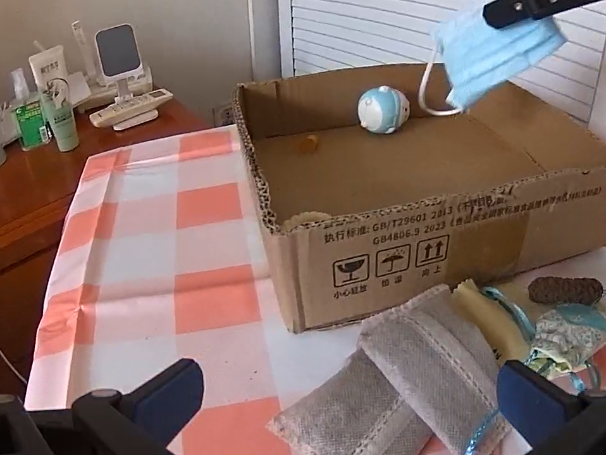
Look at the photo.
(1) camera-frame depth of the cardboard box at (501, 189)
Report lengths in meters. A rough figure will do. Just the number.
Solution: 0.26
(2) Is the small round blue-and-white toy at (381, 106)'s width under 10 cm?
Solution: yes
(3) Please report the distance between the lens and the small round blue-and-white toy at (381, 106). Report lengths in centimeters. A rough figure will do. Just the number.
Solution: 42
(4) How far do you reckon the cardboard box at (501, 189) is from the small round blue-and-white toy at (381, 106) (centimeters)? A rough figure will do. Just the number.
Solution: 20
